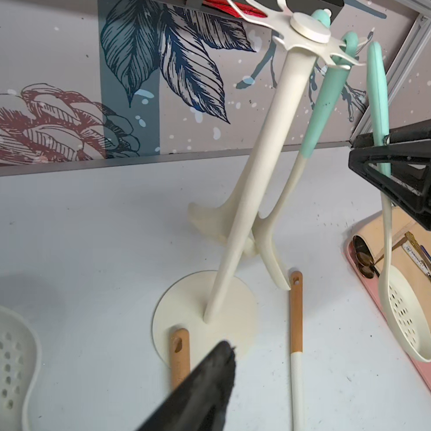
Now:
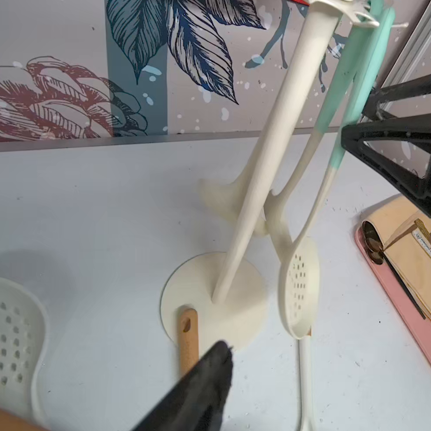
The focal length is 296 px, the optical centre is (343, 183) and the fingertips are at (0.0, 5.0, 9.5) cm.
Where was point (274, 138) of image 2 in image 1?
[260, 165]
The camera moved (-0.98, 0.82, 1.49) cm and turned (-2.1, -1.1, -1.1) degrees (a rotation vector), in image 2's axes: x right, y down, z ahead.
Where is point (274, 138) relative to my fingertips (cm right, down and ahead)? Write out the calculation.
Match in image 1: (260, 165)
Lens distortion: small, but non-square pixels can throw off triangulation
Depth ~ 23.3 cm
Right of the camera ~ -5.4 cm
Down from the camera ~ -3.3 cm
Offset = (right, down, depth) - fingertips = (-5.4, -3.3, 23.3) - (0.0, 5.0, 9.5) = (-5.4, -8.3, 13.8) cm
If I closed now, would that point be between the fingertips? no
